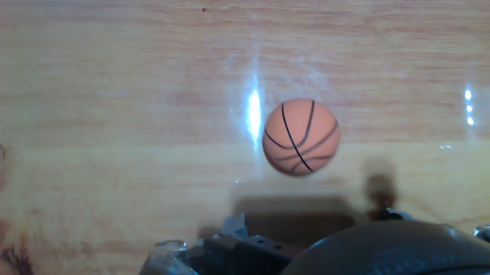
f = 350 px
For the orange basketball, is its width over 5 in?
No.
